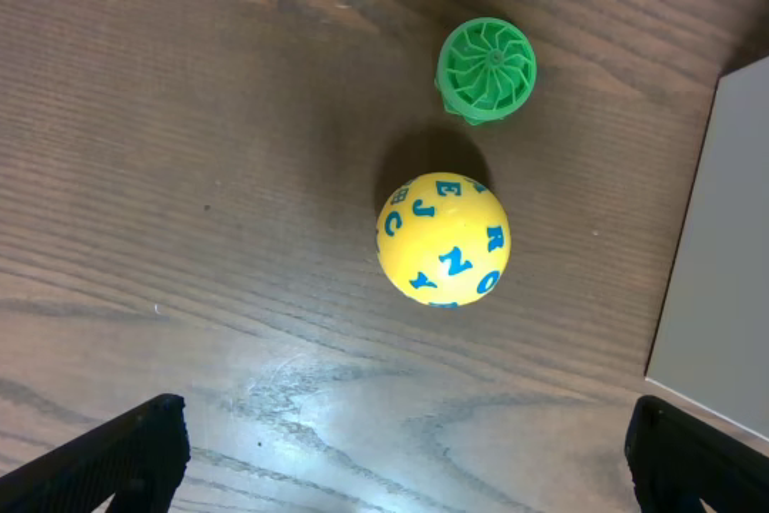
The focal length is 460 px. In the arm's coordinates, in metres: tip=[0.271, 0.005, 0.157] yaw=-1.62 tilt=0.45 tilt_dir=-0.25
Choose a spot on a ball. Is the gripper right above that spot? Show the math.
Ball: at (440, 241)
Going straight down, the gripper lands at: (371, 312)
Error right in the picture ≈ 0.028 m
Error up in the picture ≈ 0.038 m
Picture right, in the arm's axes = (cos(yaw), sin(yaw)) = (cos(-1.62), sin(-1.62)) = (-0.049, -0.999)
Picture up, in the arm's axes = (-sin(yaw), cos(yaw)) = (0.999, -0.049)
Move = error right × picture right + error up × picture up = 0.028 × (-0.049, -0.999) + 0.038 × (0.999, -0.049) = (0.037, -0.030) m
New position = tip + move = (0.271, 0.005) + (0.037, -0.030) = (0.308, -0.025) m
Distance to move = √(0.037² + (-0.030)²) = 0.048 m
Lined up (within 0.02 m)? 0.048 ≥ 0.02, so no
